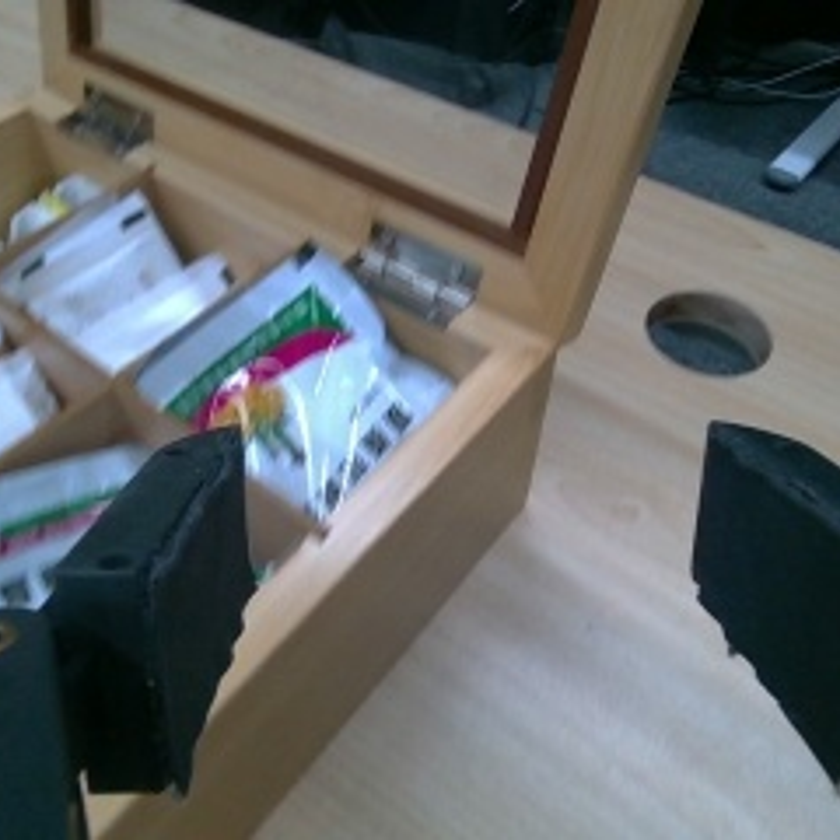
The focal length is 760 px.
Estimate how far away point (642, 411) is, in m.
0.280
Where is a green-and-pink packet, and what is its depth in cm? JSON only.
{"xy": [271, 358], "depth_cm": 21.1}
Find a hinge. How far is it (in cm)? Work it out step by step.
Pixel: (418, 271)
Edges: (397, 304), (430, 246)
Apparent size = sqrt((430 - 397)**2 + (304 - 246)**2) = 67 px
Real size ~ 1.9 cm
Depth = focal length * real size / apparent size = 760 * 1.9 / 67 = 21.6 cm
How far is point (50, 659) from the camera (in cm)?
6.1
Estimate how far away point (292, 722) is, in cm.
17.4
